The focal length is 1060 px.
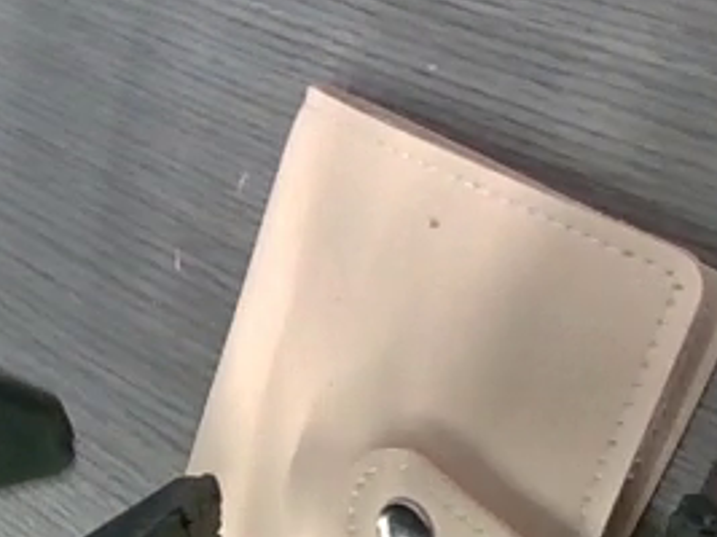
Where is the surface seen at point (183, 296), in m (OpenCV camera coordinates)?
(-0.034, 0.006, 0.209)

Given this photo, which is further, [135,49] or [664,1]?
[135,49]

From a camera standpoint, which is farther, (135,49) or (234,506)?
(135,49)

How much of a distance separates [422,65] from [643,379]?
0.220ft

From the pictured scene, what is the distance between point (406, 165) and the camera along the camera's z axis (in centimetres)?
15.4

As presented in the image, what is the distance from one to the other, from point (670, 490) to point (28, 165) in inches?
6.06

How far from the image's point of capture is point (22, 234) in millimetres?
238

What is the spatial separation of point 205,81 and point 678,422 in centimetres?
10.9

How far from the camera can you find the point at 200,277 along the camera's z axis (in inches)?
8.12

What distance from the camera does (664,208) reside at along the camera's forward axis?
0.150 meters

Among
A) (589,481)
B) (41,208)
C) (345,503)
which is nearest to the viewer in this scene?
(589,481)

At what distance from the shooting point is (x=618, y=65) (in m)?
0.154

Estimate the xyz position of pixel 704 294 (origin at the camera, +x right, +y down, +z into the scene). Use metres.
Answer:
(0.044, 0.003, 0.132)

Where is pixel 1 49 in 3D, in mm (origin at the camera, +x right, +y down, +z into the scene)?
(-76, -46, 239)

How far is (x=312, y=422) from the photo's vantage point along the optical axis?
0.165 metres

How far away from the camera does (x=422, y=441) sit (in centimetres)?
15.3

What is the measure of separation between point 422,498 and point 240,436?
38 millimetres

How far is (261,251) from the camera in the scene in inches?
6.79

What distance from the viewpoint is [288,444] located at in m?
0.168

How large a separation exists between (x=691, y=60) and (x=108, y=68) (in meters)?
0.120

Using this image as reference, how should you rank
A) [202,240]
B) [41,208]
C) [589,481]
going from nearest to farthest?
[589,481]
[202,240]
[41,208]

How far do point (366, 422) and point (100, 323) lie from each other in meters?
0.086

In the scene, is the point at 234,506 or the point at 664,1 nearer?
the point at 664,1
